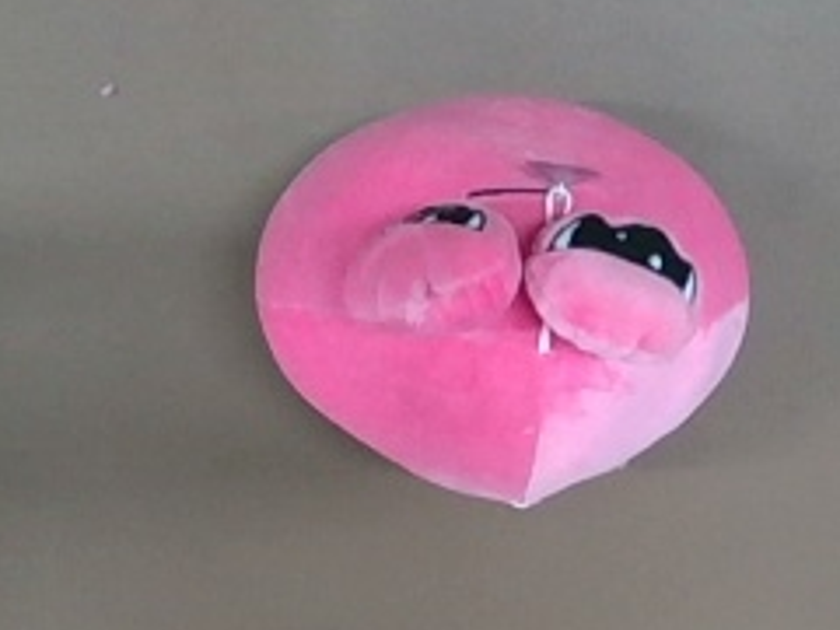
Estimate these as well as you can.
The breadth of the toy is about 17 cm.
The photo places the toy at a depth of 43 cm.
